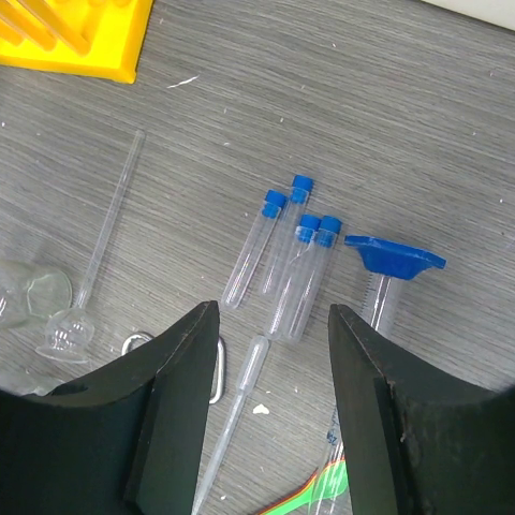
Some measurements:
### Still short of the blue-capped test tube at x=276, y=201 after the jaws advance 20 cm straight ahead? Answer in JSON.
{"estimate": false}

### Need the left-right offset of the plastic pipette at x=259, y=348 wrt the fingertips. [centimetres] No need to be exact. Answer in JSON. Count right as positive.
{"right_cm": -1}

### Please say if the yellow rack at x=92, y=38 is on the left or right of the tool. Answer in JSON.
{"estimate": "left"}

### Would a 18 cm advance of the TCP along its approach vector fall short of the yellow rack? Answer in JSON.
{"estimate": true}

